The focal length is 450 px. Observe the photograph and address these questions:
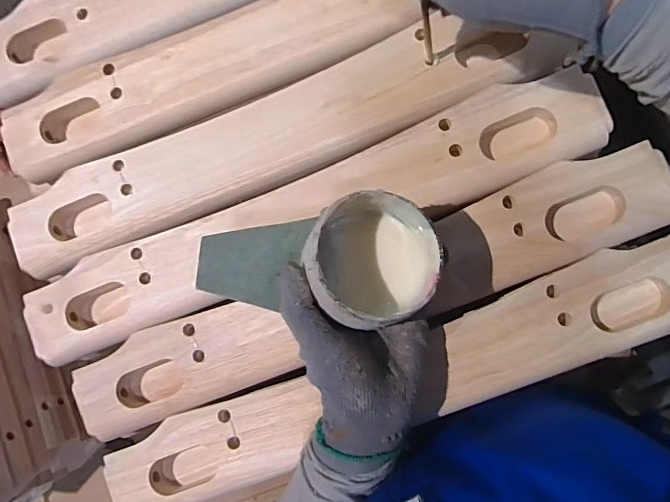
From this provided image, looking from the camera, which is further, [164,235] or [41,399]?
[41,399]

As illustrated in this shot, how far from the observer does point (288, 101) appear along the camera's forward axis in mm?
368

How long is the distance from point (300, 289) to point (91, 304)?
24.1 centimetres

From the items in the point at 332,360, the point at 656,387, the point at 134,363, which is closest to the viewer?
the point at 332,360

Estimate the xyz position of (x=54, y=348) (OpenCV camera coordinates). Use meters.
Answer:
(-0.231, 0.083, 0.396)

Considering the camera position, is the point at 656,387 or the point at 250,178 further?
the point at 656,387

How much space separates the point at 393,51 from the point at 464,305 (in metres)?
0.21

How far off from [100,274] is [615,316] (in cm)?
41.2

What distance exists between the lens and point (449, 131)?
34.2cm

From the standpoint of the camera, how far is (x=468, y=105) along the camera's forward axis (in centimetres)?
34.1

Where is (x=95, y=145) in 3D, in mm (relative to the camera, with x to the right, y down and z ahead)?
(-201, -88, 409)

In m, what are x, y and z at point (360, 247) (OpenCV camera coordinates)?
(0.019, -0.002, 0.302)

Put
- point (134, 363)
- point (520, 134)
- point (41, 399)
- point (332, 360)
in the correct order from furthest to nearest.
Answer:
point (41, 399) > point (134, 363) > point (520, 134) > point (332, 360)

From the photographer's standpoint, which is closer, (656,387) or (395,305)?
(395,305)

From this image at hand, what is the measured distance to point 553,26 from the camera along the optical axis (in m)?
0.22

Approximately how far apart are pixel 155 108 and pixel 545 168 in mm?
321

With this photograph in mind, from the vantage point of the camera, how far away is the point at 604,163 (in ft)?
1.03

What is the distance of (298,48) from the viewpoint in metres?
0.38

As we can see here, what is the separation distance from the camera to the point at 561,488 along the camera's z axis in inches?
9.33

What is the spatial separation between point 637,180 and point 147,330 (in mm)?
395

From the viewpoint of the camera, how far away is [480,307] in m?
0.33

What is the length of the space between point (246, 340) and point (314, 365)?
4.16 inches

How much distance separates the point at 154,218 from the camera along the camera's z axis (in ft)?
1.29
